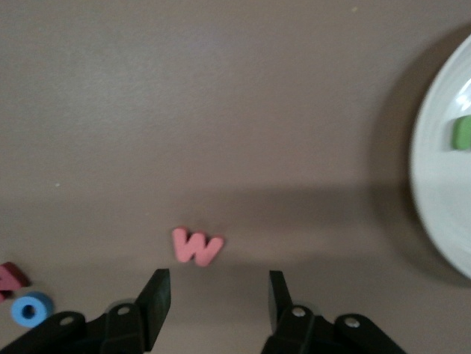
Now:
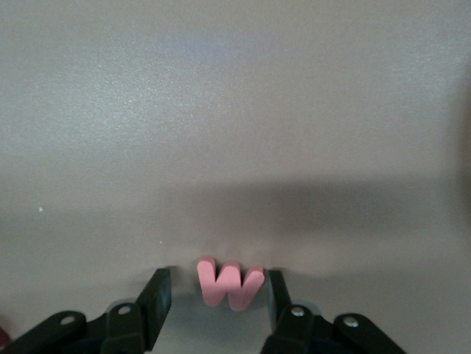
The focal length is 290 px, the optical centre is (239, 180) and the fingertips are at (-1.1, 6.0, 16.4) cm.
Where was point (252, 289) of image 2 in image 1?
[213, 250]
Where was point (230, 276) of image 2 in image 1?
[197, 240]
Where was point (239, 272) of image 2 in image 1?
[205, 238]
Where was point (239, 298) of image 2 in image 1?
[203, 257]
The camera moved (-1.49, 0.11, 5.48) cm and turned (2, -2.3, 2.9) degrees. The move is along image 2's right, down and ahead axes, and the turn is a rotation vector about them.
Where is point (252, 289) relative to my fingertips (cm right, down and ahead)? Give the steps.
In image 1: (213, 250)
Lens distortion: small
Corrected for the turn = (213, 250) rotated by (-2, 2.3, -2.9) degrees = (228, 262)
Disparity in y = 262 − 289 = -27 px
Pixels from centre = 262 − 180 = 82 px
Depth = (focal length × move down − pixels from centre × move ahead) / disparity = (290 × 0.11 − 82 × 5.48) / (-27) = (31.9 − 449.36) / (-27) = -417.46 / (-27) = 15.5 cm
Right of the camera = (x − centre x) × depth / focal length = (252 − 239) × 15.5 / 290 = 0.7 cm
Down from the camera = (y − centre y) × depth / focal length = (289 − 180) × 15.5 / 290 = 5.8 cm
Offset = (right, down, depth) − fingertips = (0.7, 5.8, 15.5) − (-1.1, 6.0, 16.4) = (1.8, -0.2, -0.9) cm
Between the fingers? yes
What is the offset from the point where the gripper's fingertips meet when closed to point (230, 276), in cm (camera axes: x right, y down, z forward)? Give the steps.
In image 1: (197, 240)
Lens distortion: small
Corrected for the turn = (197, 240) rotated by (-2, 2.3, -2.9) degrees = (212, 252)
Disparity in y = 252 − 276 = -24 px
Pixels from centre = 252 − 180 = 72 px
Depth = (focal length × move down − pixels from centre × move ahead) / disparity = (290 × 0.11 − 72 × 5.48) / (-24) = (31.9 − 394.56) / (-24) = -362.66 / (-24) = 15.1 cm
Right of the camera = (x − centre x) × depth / focal length = (230 − 239) × 15.1 / 290 = -0.5 cm
Down from the camera = (y − centre y) × depth / focal length = (276 − 180) × 15.1 / 290 = 5.0 cm
Offset = (right, down, depth) − fingertips = (-0.5, 5.0, 15.1) − (-1.1, 6.0, 16.4) = (0.6, -1.0, -1.3) cm
Between the fingers? maybe
